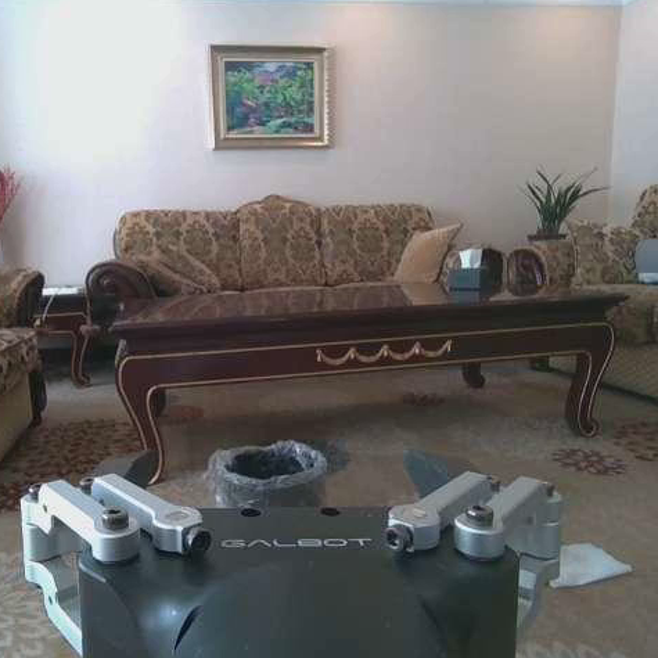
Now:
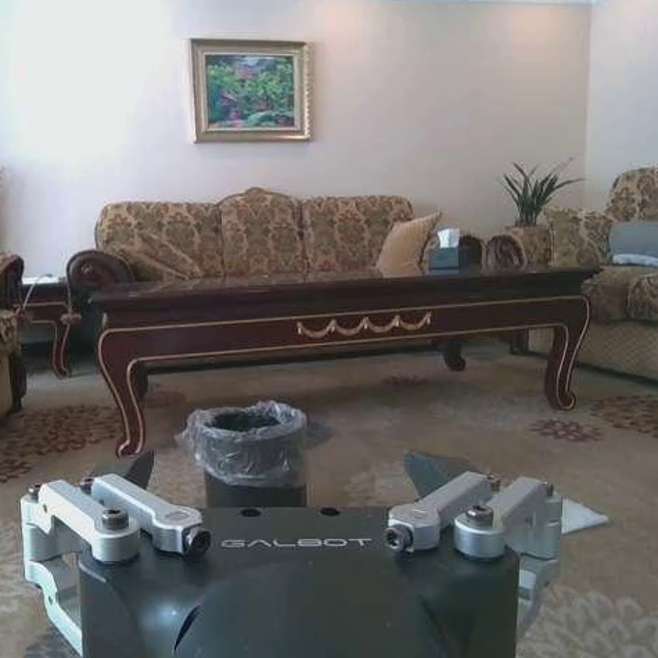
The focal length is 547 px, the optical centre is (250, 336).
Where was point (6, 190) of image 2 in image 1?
[25, 197]
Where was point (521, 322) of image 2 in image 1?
[543, 349]
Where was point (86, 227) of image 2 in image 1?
[104, 231]
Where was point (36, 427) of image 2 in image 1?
[56, 444]
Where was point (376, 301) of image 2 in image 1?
[396, 328]
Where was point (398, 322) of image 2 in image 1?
[418, 349]
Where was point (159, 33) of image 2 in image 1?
[179, 40]
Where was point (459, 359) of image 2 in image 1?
[478, 375]
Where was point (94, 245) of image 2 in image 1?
[113, 254]
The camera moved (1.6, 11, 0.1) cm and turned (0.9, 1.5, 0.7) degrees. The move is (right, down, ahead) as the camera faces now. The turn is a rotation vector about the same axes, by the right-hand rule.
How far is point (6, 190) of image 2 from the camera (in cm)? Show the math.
In image 1: (25, 197)
Lens distortion: small
Corrected for the turn = (25, 197) rotated by (-0.9, -1.5, -0.7) degrees = (7, 207)
Parallax in y = 207 - 190 = 17 px
Pixels from centre = 207 - 336 = -129 px
Depth = (focal length × move down - pixels from centre × move ahead) / parallax = (547 × 11 - (-129) × 0.1) / 17 = (6017 - (-12.9)) / 17 = 6029.9 / 17 = 354.7 cm
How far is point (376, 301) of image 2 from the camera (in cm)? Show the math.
In image 1: (396, 328)
Lens distortion: small
Corrected for the turn = (396, 328) rotated by (-0.9, -1.5, -0.7) degrees = (381, 335)
Parallax in y = 335 - 301 = 34 px
Pixels from centre = 335 - 336 = -1 px
Depth = (focal length × move down - pixels from centre × move ahead) / parallax = (547 × 11 - (-1) × 0.1) / 34 = (6017 - (-0.1)) / 34 = 6017.1 / 34 = 177.0 cm
